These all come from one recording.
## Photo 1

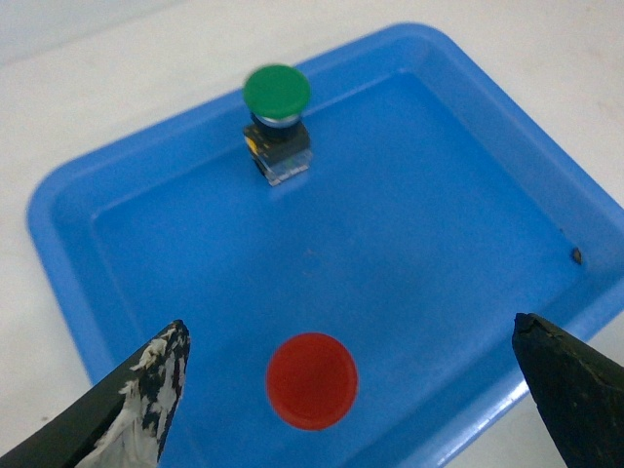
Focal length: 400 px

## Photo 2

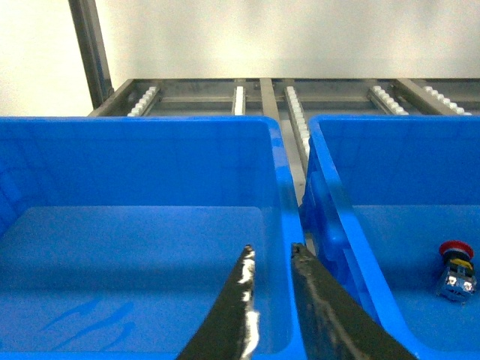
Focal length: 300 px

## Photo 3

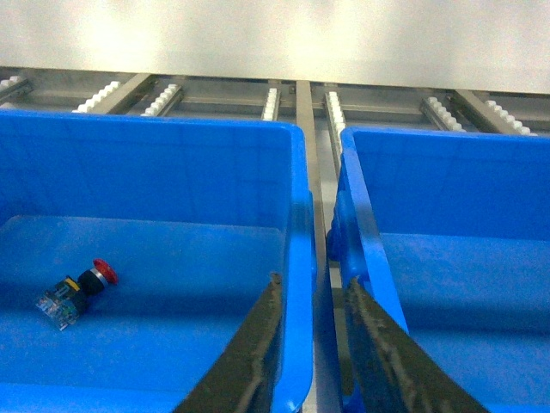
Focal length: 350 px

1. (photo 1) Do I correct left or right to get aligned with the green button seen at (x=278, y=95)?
Left
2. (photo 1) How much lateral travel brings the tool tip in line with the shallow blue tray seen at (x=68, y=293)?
Left 143 mm
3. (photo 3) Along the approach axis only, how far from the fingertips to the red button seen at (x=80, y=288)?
204 mm
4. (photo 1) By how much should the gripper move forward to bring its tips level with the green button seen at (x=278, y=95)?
153 mm
